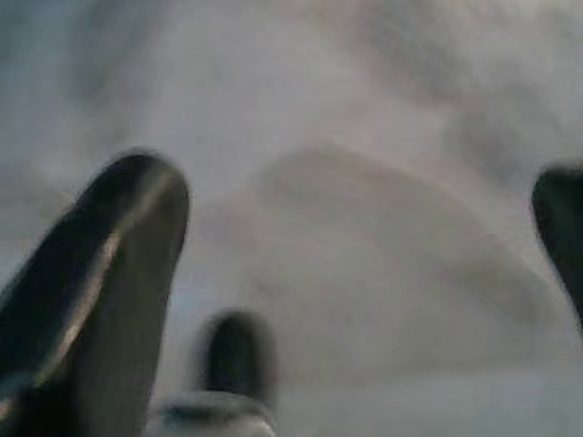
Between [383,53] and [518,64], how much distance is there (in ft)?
0.53

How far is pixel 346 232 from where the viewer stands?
0.68 meters

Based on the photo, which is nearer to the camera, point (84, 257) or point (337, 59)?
point (84, 257)

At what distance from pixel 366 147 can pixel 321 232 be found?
107mm

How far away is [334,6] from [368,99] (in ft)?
0.40

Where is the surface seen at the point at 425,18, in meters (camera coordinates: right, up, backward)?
(0.158, 0.234, -0.705)

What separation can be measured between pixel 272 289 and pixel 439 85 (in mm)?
297

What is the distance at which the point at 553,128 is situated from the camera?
0.71 meters

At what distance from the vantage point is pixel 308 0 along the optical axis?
0.71m

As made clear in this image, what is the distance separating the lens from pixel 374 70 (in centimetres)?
69.2

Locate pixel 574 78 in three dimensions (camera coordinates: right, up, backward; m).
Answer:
(0.338, 0.168, -0.726)

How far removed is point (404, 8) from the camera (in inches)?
27.76

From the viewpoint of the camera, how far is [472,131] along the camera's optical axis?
0.70 metres

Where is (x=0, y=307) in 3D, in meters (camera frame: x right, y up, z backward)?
(-0.029, -0.009, -0.062)

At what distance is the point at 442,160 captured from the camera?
2.272 ft

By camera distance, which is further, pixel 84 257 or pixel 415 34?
pixel 415 34

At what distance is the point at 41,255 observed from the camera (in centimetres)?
6.8

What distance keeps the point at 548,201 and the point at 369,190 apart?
586 millimetres

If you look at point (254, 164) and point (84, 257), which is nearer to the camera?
point (84, 257)

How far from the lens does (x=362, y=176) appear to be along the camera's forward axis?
2.237 ft

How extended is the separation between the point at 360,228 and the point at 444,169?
11.7 cm
